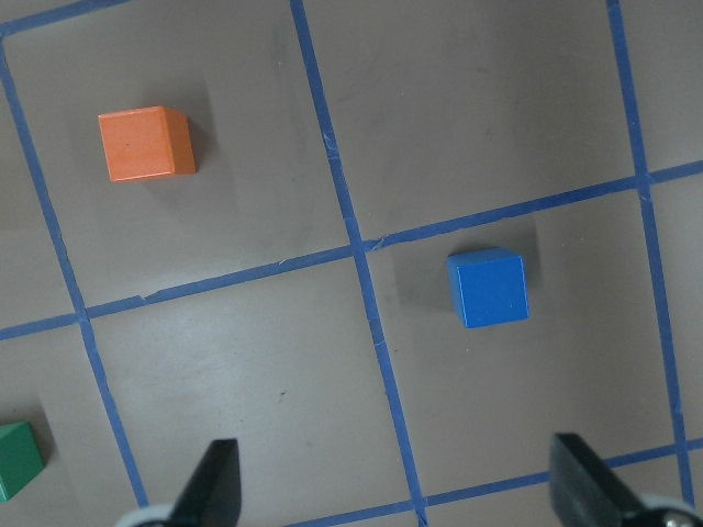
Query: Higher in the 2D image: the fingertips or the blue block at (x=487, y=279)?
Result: the blue block at (x=487, y=279)
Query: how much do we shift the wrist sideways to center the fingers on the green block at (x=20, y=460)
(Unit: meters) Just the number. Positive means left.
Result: 0.304
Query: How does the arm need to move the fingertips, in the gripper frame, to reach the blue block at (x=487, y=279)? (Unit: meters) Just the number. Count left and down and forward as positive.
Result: [-0.086, -0.026, 0.221]
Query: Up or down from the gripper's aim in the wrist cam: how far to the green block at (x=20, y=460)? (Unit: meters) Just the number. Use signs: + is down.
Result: 0.139
